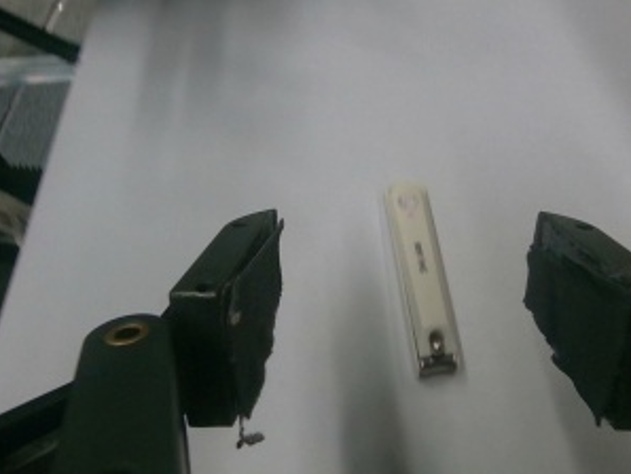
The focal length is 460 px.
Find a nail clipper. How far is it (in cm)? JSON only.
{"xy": [422, 284], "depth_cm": 14.7}
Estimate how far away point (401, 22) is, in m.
0.238
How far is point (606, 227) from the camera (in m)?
0.167
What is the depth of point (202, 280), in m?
0.072
